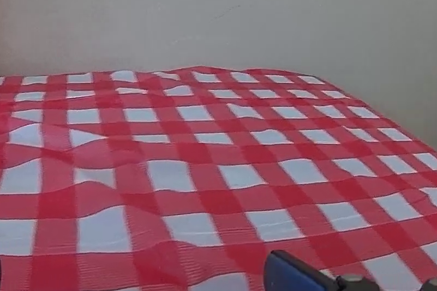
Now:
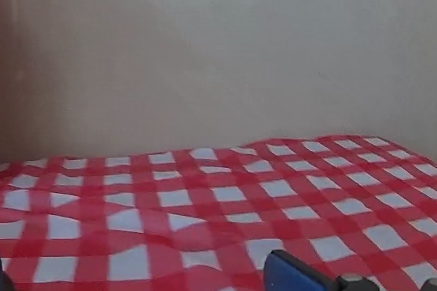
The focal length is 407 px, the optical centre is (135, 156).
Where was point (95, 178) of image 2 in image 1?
[8, 95]
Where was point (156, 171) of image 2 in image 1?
[70, 90]
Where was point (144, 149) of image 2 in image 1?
[65, 69]
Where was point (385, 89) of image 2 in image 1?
[324, 29]
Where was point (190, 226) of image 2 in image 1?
[92, 143]
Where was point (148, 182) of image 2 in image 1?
[59, 100]
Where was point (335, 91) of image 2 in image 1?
[270, 25]
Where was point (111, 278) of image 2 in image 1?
[2, 191]
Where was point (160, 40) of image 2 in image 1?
out of view
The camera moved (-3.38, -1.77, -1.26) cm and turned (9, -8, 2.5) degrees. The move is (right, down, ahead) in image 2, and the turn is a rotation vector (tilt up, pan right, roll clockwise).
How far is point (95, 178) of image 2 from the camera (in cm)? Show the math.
Match in image 1: (8, 95)
Lens distortion: too large to triangulate
Estimated depth ≈ 46.4 cm
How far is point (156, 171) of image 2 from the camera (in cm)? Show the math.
Match in image 1: (70, 90)
Lens distortion: small
With the camera's turn undone = (70, 90) rotated by (-9, 8, -2.5) degrees = (127, 157)
Shift in x = 127 - 156 = -29 px
Pixels from centre = 127 - 135 = -8 px
Depth = (focal length × move right - pixels from centre × move ahead) / shift = (407 × (-3.38) - (-8) × (-1.26)) / (-29) = (-1375.66 - 10.08) / (-29) = -1385.74 / (-29) = 47.8 cm
